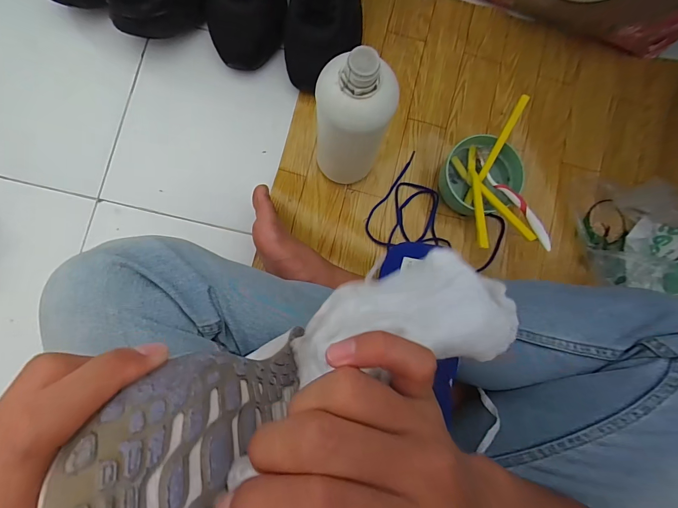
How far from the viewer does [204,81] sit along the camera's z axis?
1.719ft

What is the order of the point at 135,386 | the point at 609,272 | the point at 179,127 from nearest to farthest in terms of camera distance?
the point at 135,386 < the point at 609,272 < the point at 179,127

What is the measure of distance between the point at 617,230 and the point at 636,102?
0.707 feet

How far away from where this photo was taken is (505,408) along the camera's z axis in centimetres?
36.4

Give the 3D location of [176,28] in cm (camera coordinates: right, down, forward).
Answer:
(-23.8, -33.1, 50.7)

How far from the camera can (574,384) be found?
33.3 centimetres

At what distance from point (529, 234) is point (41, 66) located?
77.2cm

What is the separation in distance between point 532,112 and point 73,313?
650 mm

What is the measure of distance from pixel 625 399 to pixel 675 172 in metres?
0.43

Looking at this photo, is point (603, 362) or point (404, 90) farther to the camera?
point (404, 90)

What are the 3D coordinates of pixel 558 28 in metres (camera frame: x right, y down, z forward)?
(0.351, -0.362, 0.553)

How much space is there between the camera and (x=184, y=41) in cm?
52.7

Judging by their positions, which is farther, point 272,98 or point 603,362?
point 272,98

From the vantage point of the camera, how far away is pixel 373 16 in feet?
1.81

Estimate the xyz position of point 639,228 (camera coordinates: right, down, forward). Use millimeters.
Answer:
(455, -39, 523)

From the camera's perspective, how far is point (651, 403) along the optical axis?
293mm

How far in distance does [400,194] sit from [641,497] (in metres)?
0.41

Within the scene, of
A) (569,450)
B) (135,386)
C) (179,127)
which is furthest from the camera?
(179,127)

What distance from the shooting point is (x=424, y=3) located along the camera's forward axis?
55.9 centimetres

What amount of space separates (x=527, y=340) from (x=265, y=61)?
512mm

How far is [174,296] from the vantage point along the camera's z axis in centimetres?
29.5

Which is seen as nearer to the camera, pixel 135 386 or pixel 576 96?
pixel 135 386

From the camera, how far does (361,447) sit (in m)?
0.12
